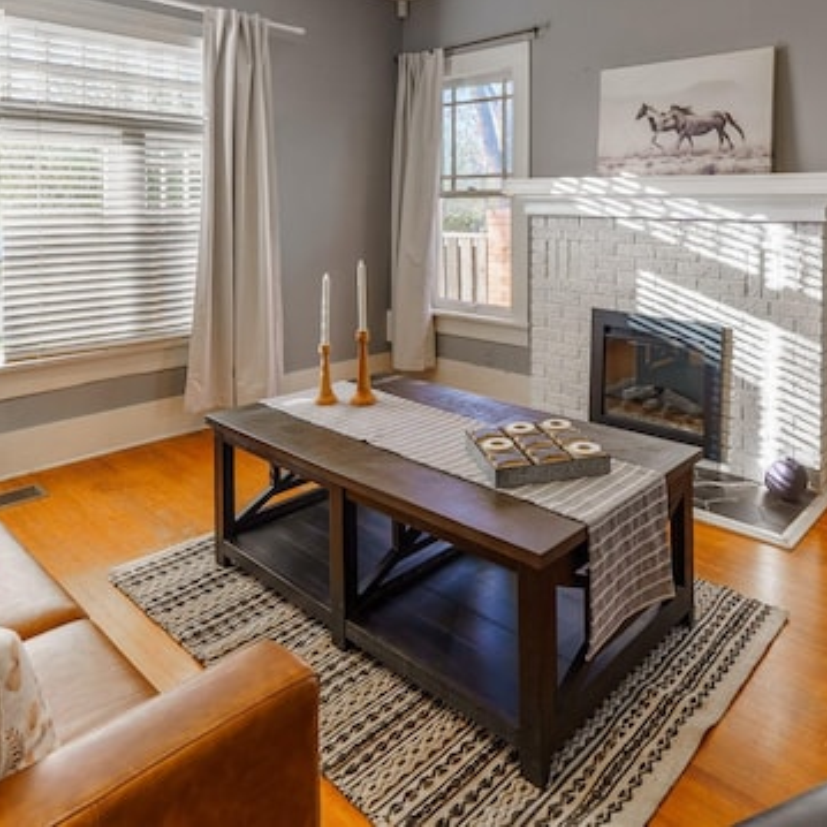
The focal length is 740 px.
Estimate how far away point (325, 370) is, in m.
2.527
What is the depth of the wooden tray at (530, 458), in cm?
188.2
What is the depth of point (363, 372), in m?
2.527
